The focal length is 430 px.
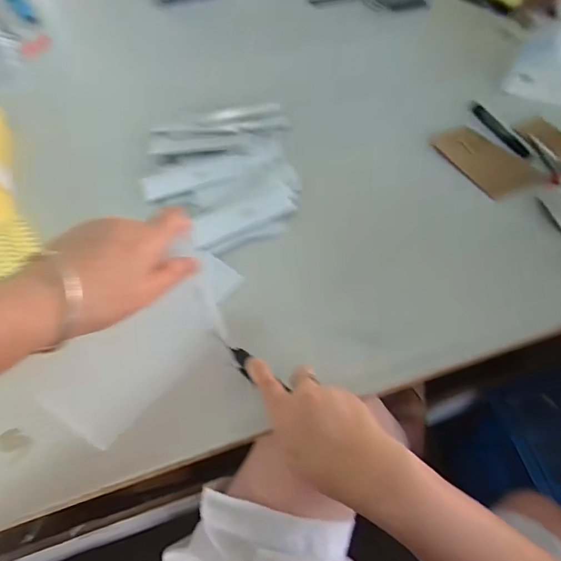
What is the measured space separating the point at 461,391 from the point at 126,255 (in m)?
0.809

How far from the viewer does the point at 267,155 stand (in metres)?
0.606

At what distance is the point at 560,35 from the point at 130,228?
2.216 feet

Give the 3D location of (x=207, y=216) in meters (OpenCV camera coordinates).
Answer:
(-0.090, -0.079, 0.530)

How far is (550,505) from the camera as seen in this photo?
0.545 m

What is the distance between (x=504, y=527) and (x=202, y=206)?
17.26 inches

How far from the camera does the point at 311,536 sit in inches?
15.86

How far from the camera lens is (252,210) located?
52.9 centimetres

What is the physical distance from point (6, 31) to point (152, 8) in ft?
1.059

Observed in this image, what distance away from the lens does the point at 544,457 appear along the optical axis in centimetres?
72.0

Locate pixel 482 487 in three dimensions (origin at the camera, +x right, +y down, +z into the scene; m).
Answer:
(0.518, 0.529, 1.095)

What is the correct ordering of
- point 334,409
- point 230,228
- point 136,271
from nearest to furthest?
point 136,271 < point 334,409 < point 230,228

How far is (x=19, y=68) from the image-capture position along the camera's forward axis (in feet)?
2.569

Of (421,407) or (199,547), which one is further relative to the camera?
(421,407)

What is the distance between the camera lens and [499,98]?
0.693 meters

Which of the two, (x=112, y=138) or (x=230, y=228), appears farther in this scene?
(x=112, y=138)

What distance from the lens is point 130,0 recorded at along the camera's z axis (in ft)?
3.301

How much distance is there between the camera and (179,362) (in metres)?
0.429

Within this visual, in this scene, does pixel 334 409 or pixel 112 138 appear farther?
pixel 112 138

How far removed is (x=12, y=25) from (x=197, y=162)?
2.048ft

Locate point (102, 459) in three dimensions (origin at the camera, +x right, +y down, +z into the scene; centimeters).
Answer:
(-16.5, 16.6, 39.8)

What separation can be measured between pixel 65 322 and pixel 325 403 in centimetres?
19.1

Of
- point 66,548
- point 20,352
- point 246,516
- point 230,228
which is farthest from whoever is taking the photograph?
point 66,548
